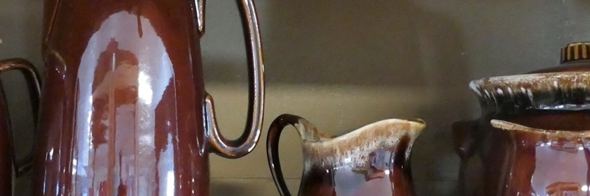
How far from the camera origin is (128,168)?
1.96 feet

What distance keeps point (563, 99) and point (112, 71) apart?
1.10ft

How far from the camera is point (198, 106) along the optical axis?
642 mm

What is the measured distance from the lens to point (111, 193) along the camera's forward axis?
0.60 meters

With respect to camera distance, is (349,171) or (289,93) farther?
(289,93)

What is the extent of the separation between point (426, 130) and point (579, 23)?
0.62 feet

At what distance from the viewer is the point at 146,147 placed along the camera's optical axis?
1.97ft

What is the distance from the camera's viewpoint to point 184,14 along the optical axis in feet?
2.12

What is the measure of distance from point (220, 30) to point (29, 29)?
0.18m

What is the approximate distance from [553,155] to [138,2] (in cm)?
29

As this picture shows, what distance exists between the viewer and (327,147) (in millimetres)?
680

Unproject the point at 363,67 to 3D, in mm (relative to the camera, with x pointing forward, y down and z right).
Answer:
(906, -29, 65)

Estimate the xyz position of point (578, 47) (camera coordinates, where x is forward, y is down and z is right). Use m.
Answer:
(0.76, -0.04, 0.22)

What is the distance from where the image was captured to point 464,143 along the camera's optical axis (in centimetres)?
81

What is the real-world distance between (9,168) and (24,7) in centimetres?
23

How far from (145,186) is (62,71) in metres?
0.10

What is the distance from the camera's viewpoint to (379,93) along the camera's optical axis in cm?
91

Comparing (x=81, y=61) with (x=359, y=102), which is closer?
(x=81, y=61)

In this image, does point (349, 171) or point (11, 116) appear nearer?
point (349, 171)

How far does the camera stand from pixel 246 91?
0.88m

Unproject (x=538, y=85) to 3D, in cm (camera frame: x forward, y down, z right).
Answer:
(71, -1, 18)
